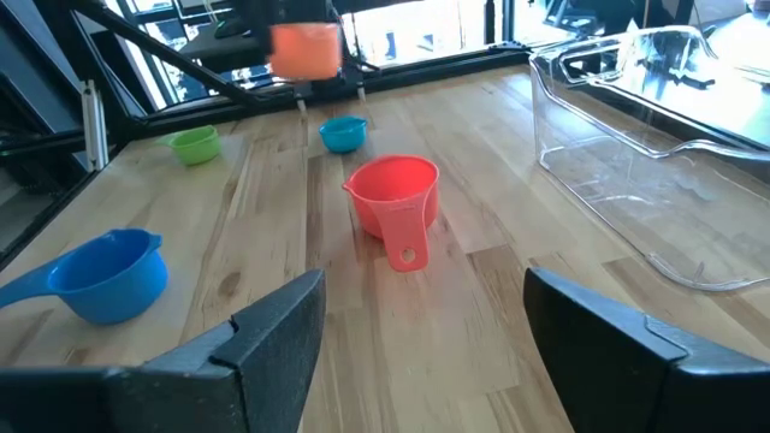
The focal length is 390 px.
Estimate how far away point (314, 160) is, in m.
0.51
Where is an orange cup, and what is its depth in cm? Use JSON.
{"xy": [306, 59], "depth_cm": 39.9}
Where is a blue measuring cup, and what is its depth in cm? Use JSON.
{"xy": [89, 268], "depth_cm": 32.3}
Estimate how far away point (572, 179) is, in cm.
38.5
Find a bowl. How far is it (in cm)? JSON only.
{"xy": [343, 131], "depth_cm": 53.3}
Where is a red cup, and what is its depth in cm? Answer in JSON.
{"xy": [391, 188], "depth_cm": 37.7}
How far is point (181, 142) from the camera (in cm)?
55.9
